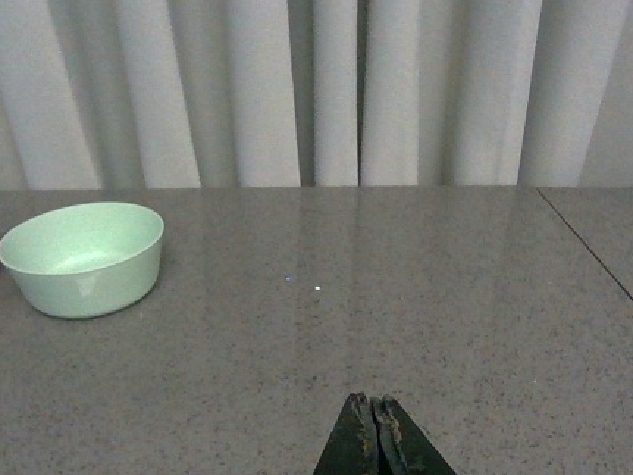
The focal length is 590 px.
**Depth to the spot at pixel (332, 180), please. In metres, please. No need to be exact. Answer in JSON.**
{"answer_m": 0.62}

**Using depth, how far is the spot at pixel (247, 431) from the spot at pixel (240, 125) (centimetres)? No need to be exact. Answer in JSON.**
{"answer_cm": 36}

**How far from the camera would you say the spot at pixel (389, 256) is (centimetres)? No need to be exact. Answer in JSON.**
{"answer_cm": 49}

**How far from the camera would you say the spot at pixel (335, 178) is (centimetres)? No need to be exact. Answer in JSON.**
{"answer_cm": 62}

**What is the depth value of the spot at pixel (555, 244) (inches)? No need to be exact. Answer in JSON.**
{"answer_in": 20}

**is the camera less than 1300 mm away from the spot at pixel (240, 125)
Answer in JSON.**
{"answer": true}

